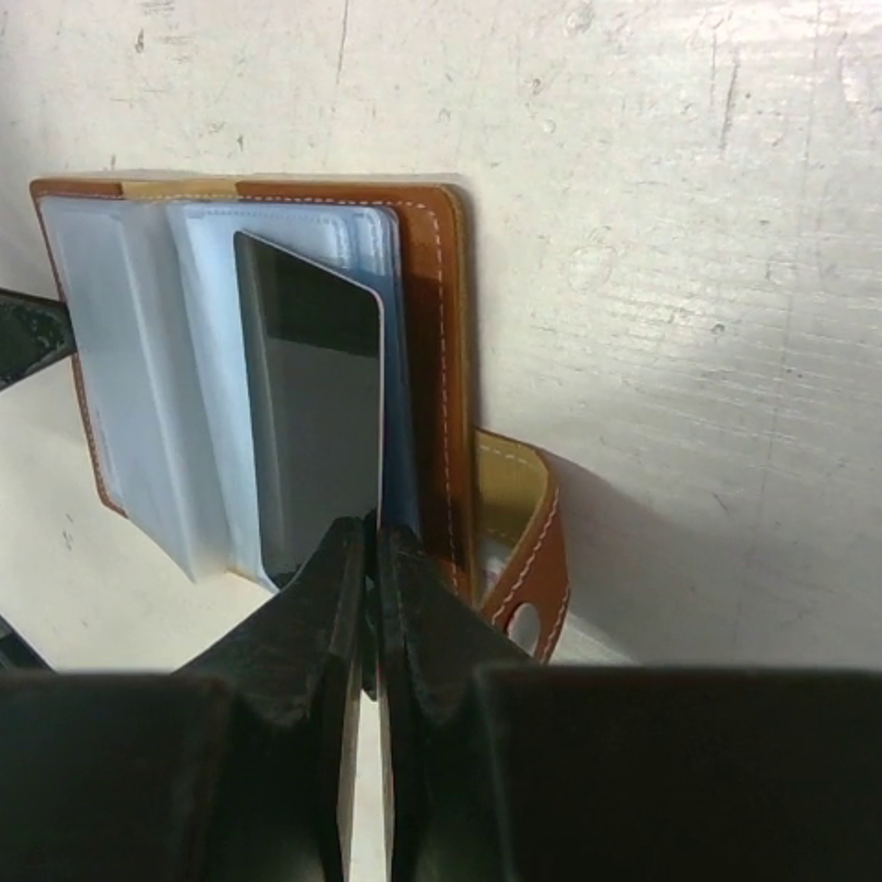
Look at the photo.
What left-right shift would put the TCP in line with the card holder located at x=486, y=478?
[A] 2.1 centimetres left
[B] 2.1 centimetres right
[B]
So how far away from us is the card holder located at x=486, y=478 in this picture?
[A] 24.1 centimetres
[B] 68.7 centimetres
[C] 40.7 centimetres
[D] 14.3 centimetres
[D]
